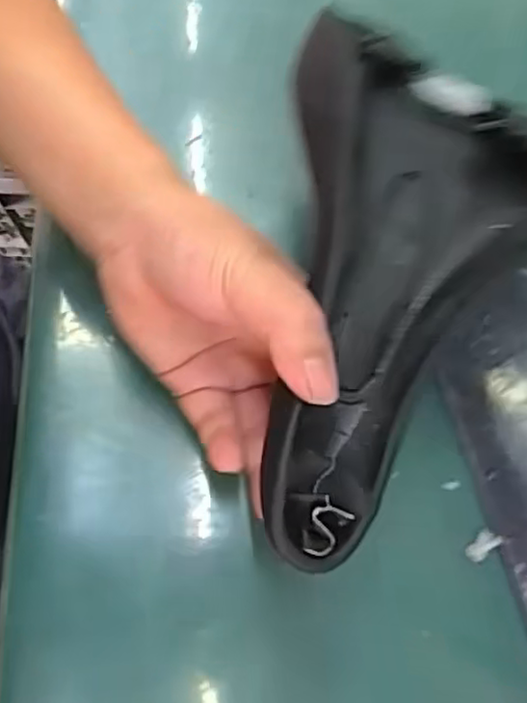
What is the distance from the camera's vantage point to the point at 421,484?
36.0cm

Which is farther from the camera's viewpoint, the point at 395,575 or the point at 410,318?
the point at 395,575

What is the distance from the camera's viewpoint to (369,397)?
0.882ft

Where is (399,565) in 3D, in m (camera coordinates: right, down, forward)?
(0.067, 0.105, 0.352)

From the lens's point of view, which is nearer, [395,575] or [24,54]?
[24,54]

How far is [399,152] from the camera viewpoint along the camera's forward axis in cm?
31.6

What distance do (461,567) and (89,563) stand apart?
18.6 centimetres

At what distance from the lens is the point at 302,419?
0.825ft

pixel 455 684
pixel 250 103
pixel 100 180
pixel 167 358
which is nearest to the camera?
pixel 100 180

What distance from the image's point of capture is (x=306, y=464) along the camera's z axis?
244 mm

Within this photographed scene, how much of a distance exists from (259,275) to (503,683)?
8.93 inches

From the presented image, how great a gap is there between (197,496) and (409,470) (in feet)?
0.373

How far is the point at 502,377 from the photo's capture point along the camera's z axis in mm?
344

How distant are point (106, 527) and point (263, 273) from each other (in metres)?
0.171

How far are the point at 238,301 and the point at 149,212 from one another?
0.214 ft

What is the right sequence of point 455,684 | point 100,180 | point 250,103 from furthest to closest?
point 250,103, point 455,684, point 100,180

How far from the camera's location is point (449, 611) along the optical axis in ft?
1.126

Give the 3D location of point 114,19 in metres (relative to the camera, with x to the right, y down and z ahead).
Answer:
(-0.117, -0.261, 0.450)

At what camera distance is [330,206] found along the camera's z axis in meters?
0.270

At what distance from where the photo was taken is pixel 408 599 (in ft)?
1.138

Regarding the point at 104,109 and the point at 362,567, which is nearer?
the point at 104,109

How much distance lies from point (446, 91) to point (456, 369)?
0.148 meters

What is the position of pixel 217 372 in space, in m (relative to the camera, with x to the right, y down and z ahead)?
(-0.022, 0.008, 0.299)
